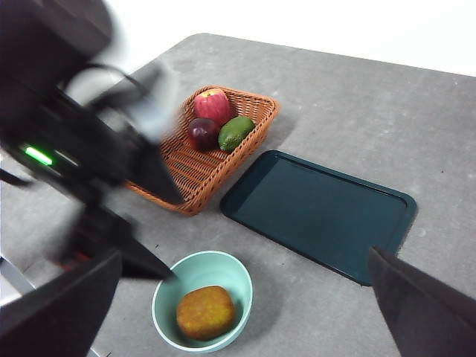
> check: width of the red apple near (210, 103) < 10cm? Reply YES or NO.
YES
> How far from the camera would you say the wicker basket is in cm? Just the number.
60.4
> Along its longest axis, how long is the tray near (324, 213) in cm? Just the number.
26.6
